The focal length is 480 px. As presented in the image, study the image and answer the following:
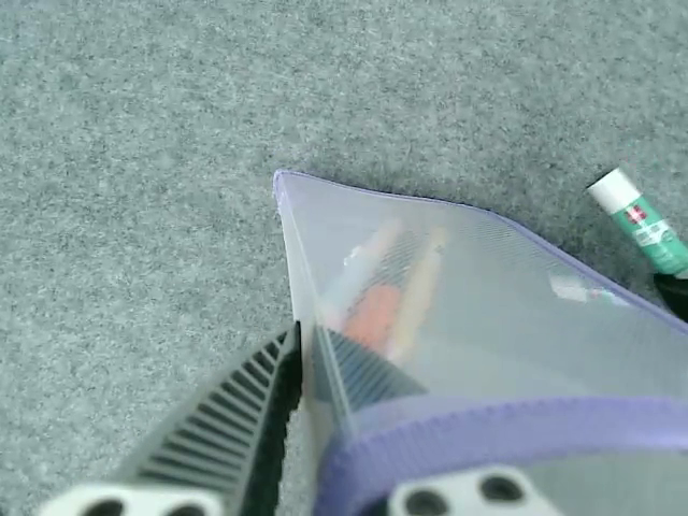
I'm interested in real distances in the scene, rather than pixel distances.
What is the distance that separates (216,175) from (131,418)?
0.498 ft

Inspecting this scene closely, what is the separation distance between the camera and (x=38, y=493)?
0.276 metres

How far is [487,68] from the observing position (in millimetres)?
313

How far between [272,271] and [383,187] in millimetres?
86

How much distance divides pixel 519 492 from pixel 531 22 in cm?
32.3

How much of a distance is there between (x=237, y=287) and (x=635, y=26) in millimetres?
309

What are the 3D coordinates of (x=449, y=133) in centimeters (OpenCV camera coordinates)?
(6.8, -7.8, 30.7)

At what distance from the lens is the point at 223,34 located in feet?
1.022

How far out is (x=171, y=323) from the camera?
0.951 ft

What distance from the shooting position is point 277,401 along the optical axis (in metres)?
0.107

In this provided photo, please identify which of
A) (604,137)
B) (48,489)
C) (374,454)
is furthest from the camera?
(604,137)

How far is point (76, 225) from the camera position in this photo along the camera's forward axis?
0.295 m

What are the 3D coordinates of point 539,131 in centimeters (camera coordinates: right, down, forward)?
(12.5, -8.0, 30.9)

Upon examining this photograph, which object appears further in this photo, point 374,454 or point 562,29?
point 562,29

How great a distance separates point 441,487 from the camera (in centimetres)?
7.3

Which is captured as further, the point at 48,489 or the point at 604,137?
the point at 604,137

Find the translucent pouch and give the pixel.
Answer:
(461,323)

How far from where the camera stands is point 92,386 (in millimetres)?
284
